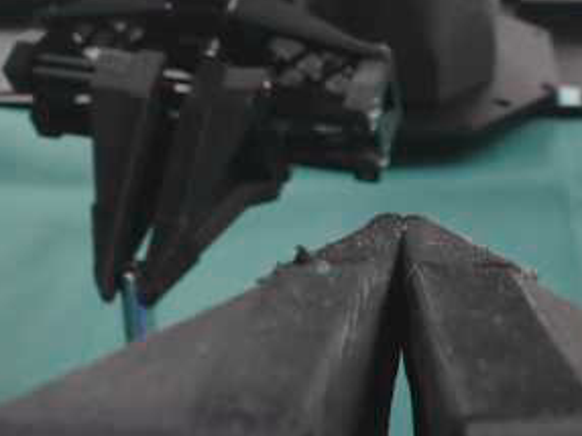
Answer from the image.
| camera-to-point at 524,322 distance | 0.080 meters. |
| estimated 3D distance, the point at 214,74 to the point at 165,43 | 0.039 meters. |
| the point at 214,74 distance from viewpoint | 0.387 meters. |
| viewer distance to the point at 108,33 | 0.429 meters. |
